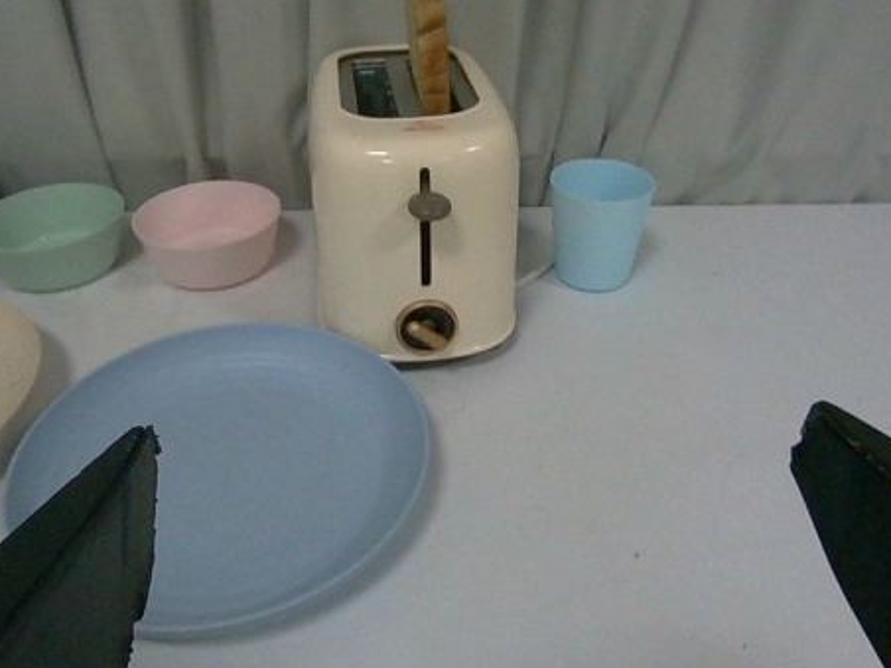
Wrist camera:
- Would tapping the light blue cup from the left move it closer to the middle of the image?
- No.
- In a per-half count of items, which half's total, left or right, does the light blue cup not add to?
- Left.
